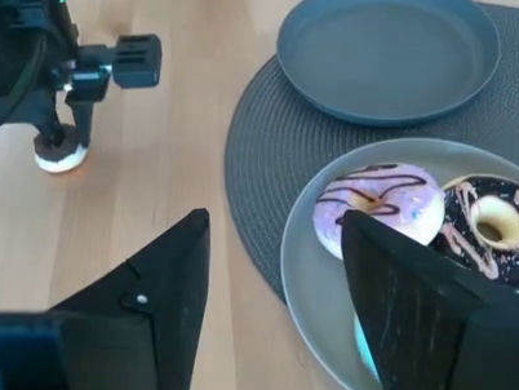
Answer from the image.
> which direction in depth does the light grey plate near column 390, row 41 travel to get to the chocolate donut near column 501, row 236: farther from the camera or closer to it? Return JSON.
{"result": "closer"}
> To get to the chocolate donut near column 501, row 236, what vertical direction in the photo does the light grey plate near column 390, row 41 need to move in? Return JSON.
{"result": "down"}
> Along the image's horizontal axis, which side of the jaws does the chocolate donut near column 501, row 236 fall on? Return JSON.
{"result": "right"}
> To reach the chocolate donut near column 501, row 236, which way would the light grey plate near column 390, row 41 need to slide across the image, right or left? Return JSON.
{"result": "right"}
> Given that the chocolate donut near column 501, row 236 won't move, must the pink donut near column 390, row 190 go left or right to reach it? Return JSON.
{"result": "right"}
> If the robot picked up the light grey plate near column 390, row 41 and carried it over to the pink donut near column 390, row 190, would it move up or down in the image? Return JSON.
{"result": "down"}
> i need to know: does the light grey plate near column 390, row 41 go farther from the camera or closer to the camera when it's moved to the pink donut near column 390, row 190? Return JSON.
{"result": "closer"}
